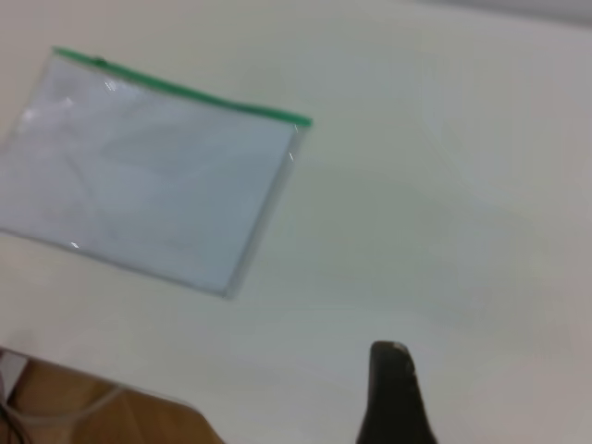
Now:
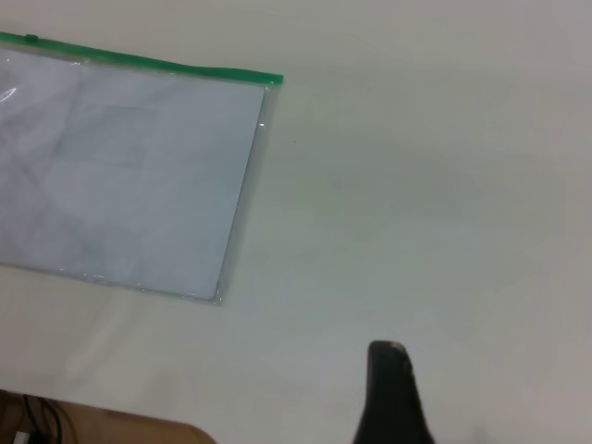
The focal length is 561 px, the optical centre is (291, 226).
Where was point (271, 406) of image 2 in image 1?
[264, 394]
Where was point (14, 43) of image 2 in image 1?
[83, 64]
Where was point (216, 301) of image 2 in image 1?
[227, 295]
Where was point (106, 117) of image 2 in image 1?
[153, 133]
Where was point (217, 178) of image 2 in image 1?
[243, 193]
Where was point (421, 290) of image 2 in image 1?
[412, 310]
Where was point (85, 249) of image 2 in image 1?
[116, 237]
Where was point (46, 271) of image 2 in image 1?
[77, 252]
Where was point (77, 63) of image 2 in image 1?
[135, 87]
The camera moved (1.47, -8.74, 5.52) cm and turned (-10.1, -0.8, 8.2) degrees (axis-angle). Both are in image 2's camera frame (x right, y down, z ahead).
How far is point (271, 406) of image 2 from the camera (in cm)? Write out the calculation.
In image 1: (264, 394)
Lens distortion: small
Without the rotation = (264, 394) rotated by (10.1, 0.8, -8.2) degrees = (289, 292)
Disparity in y = 292 - 406 = -114 px
Pixels from centre = 292 - 226 = 66 px
Depth = (focal length · move down - pixels from centre · move ahead) / disparity = (561 · (-8.74) - 66 · 5.52) / (-114) = (-4903.14 - 364.32) / (-114) = -5267.46 / (-114) = 46.2 cm
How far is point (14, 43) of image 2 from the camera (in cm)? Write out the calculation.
In image 1: (83, 64)
Lens distortion: small
Without the rotation = (83, 64) rotated by (10.1, 0.8, -8.2) degrees = (49, -15)
Disparity in y = -15 - 43 = -58 px
Pixels from centre = -15 - 226 = -241 px
Depth = (focal length · move down - pixels from centre · move ahead) / disparity = (561 · (-8.74) - (-241) · 5.52) / (-58) = (-4903.14 - (-1330.32)) / (-58) = -3572.82 / (-58) = 61.6 cm
